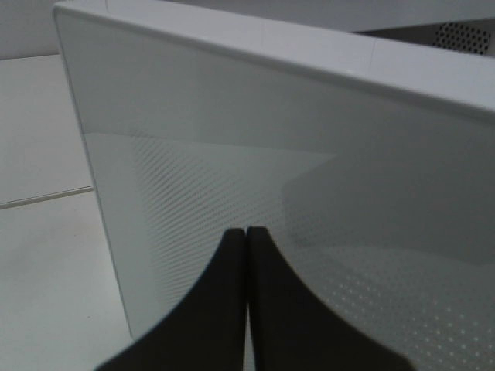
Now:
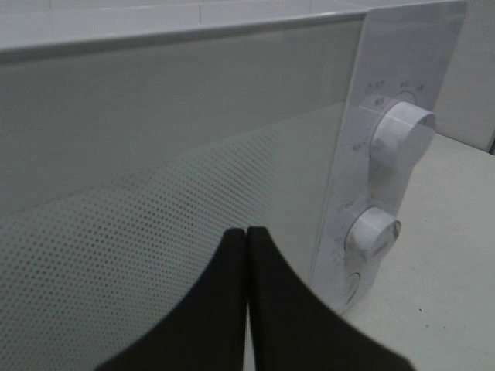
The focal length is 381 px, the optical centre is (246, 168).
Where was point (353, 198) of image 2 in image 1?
out of view
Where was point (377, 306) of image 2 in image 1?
out of view
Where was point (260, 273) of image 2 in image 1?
on the gripper
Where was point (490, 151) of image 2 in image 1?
out of view
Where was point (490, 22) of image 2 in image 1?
out of view
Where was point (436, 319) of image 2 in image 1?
out of view
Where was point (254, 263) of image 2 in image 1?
on the gripper
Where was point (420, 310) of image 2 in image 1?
out of view
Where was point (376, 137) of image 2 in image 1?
out of view
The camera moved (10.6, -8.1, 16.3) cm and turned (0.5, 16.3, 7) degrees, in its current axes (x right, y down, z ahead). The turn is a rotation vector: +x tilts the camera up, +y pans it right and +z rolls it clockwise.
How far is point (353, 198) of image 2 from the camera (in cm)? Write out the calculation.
Same point in image 1: out of view, so can't triangulate
Depth: about 23.6 cm
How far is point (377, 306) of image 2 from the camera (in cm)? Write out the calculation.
Same point in image 1: out of view, so can't triangulate
Depth: about 34.8 cm
